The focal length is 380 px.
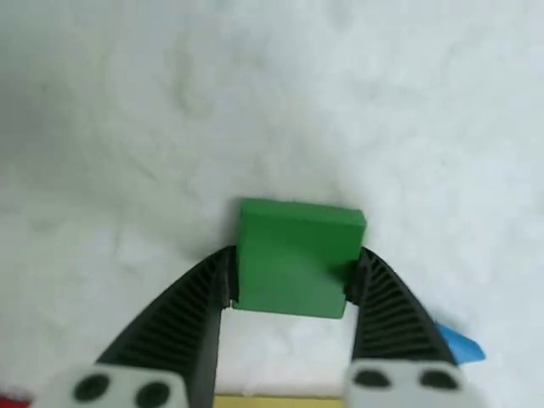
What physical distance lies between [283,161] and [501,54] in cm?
5.7

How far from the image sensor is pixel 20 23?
0.091 meters

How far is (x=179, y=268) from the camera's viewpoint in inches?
4.73

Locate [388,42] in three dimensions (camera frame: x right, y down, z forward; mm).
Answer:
(25, -37, 89)

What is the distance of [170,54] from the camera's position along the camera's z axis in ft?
0.303

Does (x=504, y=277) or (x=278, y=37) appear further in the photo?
(x=504, y=277)

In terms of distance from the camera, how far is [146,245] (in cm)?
11.7

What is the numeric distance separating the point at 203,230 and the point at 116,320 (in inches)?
1.91

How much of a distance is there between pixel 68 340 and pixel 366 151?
0.121m

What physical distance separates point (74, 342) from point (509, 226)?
0.147 metres

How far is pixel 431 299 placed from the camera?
121mm

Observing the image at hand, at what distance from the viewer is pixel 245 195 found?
0.354 ft

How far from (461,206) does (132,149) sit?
91 mm

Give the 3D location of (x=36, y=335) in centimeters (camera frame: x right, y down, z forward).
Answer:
(-8.6, 4.6, 13.6)

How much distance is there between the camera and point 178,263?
0.119m

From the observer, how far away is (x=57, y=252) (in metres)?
0.120

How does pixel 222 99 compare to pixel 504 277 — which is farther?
pixel 504 277

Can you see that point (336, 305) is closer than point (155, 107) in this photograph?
No

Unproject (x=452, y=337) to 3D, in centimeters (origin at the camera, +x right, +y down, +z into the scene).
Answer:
(5.5, 4.2, 12.2)

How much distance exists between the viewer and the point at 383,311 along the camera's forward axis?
9.5cm

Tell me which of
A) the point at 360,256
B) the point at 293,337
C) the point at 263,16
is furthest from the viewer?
the point at 293,337

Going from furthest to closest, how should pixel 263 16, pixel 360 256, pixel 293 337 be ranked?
pixel 293 337
pixel 360 256
pixel 263 16
